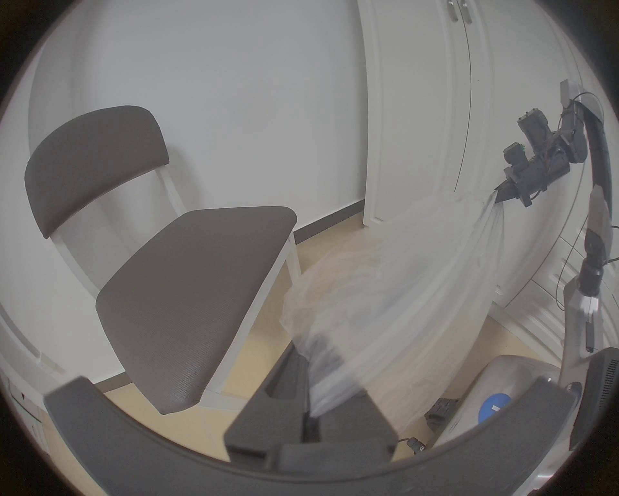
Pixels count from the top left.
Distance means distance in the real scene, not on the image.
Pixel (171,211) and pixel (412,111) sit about 36.7 inches from each other.
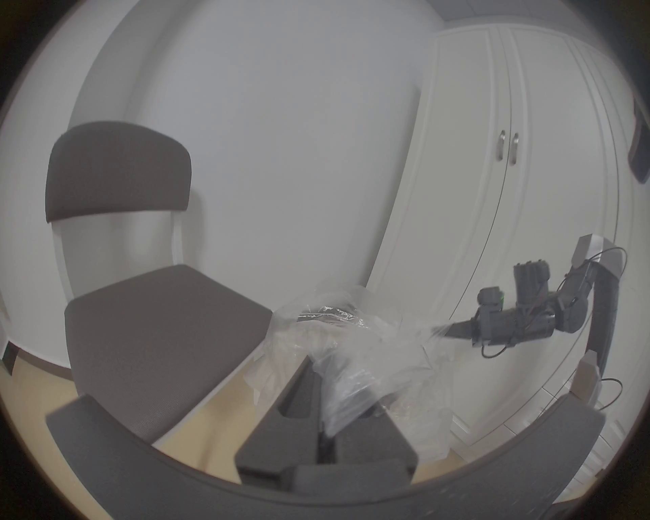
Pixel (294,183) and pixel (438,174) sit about 21.9 inches from each other.
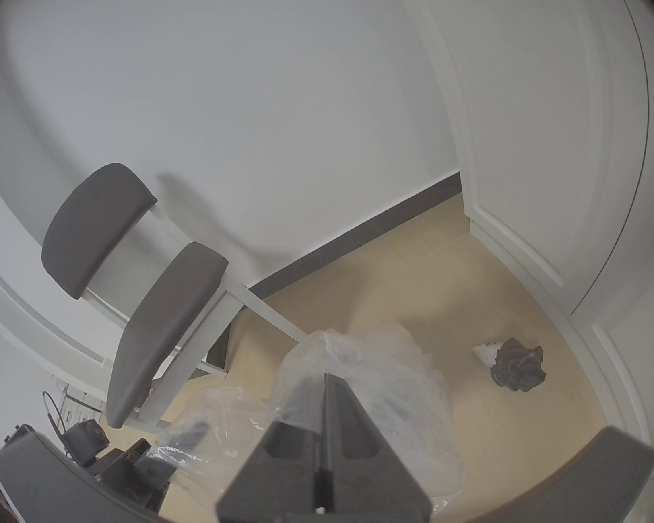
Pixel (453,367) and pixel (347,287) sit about 16.4 inches from each other.
